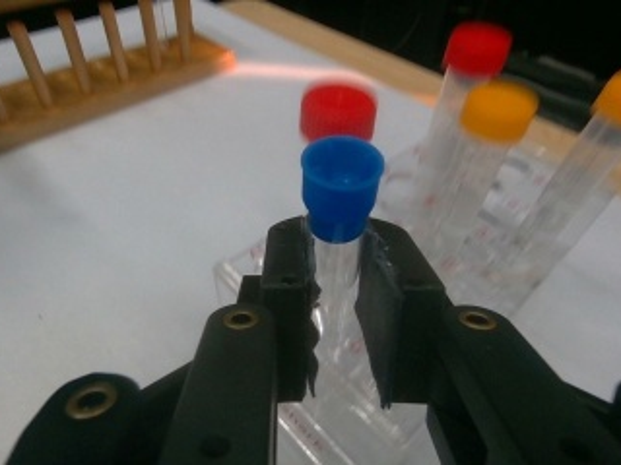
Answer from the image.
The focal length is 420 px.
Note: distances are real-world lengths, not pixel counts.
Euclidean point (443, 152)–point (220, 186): 0.150 m
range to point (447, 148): 0.180 m
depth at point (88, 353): 0.191 m
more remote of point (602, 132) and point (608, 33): point (608, 33)
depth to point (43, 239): 0.235 m
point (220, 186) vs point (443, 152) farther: point (220, 186)
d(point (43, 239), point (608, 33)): 2.154 m
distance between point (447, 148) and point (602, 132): 0.054 m
